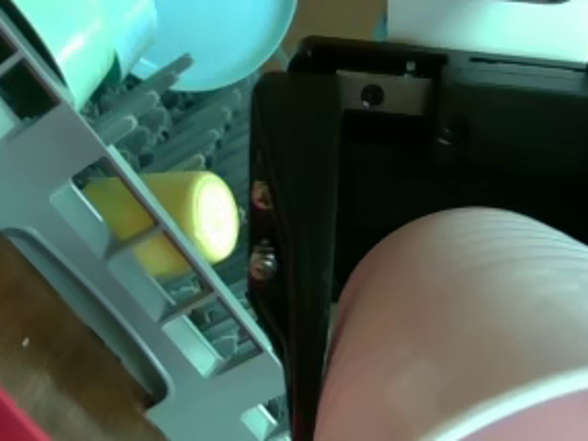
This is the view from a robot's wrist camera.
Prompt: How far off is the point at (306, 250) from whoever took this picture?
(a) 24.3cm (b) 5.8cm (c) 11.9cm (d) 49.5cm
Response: (c) 11.9cm

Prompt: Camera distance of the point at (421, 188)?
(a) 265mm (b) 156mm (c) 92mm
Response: (b) 156mm

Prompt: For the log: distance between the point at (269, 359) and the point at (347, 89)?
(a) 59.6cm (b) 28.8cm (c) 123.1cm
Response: (b) 28.8cm

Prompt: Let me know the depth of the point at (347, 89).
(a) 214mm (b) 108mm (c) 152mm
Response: (c) 152mm

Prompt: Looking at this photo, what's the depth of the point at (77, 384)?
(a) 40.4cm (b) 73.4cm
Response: (a) 40.4cm

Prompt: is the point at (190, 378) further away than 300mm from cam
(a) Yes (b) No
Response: (a) Yes

